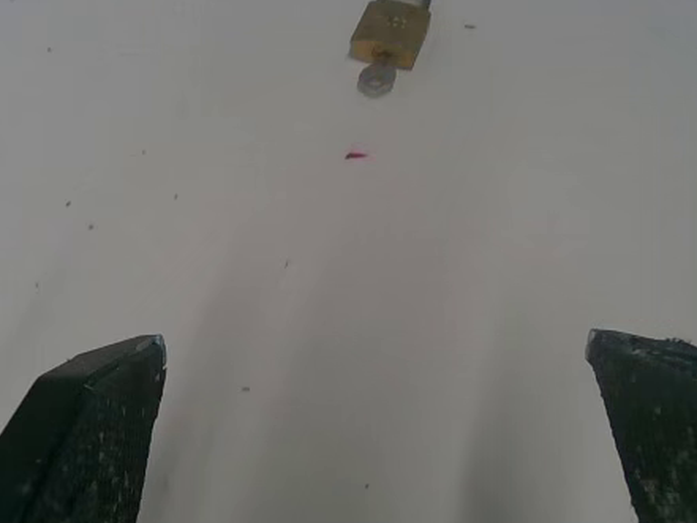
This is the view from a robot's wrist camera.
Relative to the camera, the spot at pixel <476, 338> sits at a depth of 0.164m.
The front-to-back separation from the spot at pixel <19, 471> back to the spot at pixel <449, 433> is 0.090m.
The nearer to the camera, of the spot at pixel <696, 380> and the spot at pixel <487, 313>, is the spot at pixel <696, 380>.
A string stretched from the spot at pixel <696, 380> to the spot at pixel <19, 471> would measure 0.077m.
